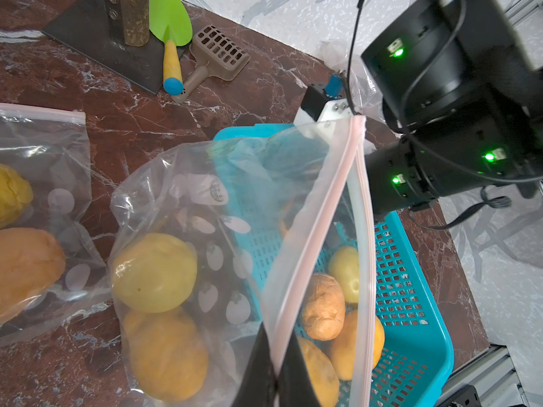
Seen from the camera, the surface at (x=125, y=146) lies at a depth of 11.9 inches.
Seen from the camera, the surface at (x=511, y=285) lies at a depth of 22.0 inches.
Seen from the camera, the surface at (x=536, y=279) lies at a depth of 20.6 inches.
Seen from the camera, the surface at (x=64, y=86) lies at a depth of 11.4 inches.
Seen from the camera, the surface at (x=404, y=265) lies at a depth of 13.4 inches.
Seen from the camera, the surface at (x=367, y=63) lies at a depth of 6.2 inches.
